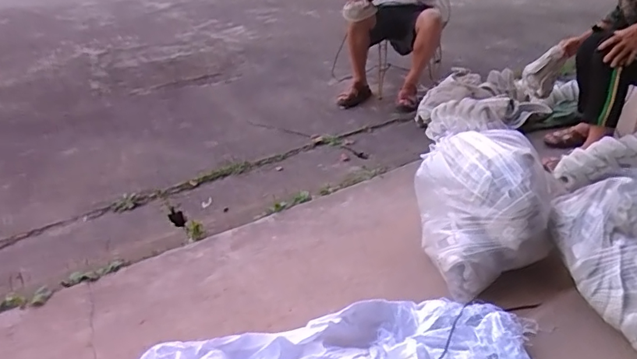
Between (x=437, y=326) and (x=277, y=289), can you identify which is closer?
(x=437, y=326)

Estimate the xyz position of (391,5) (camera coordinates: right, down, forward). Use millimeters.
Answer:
(410, -976, 2597)

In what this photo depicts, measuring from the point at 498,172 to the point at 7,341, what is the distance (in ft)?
4.146

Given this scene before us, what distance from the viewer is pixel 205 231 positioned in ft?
4.987

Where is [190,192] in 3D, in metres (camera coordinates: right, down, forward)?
(-0.511, 0.050, 1.849)

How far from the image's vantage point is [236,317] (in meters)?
1.145

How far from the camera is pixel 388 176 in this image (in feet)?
5.885

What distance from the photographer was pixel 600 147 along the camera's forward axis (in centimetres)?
154.8

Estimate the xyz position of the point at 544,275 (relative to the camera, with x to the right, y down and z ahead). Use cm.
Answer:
(57.7, 24.5, 118.2)

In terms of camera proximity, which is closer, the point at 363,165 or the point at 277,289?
the point at 277,289

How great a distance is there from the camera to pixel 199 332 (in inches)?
44.03

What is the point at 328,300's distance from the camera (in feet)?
3.927

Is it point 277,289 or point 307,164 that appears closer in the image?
point 277,289

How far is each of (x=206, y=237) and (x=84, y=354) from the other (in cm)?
50.8

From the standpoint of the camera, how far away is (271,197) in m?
1.708

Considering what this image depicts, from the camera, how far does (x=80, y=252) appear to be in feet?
4.945

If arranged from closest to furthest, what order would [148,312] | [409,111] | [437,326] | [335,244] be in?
[437,326], [148,312], [335,244], [409,111]

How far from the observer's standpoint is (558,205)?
3.806 ft

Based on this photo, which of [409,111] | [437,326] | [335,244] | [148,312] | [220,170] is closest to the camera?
[437,326]

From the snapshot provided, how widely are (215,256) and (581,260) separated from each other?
96.2 cm

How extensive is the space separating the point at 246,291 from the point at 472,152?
2.351 feet

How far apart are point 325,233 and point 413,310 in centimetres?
44.7

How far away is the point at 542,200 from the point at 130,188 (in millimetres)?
1613
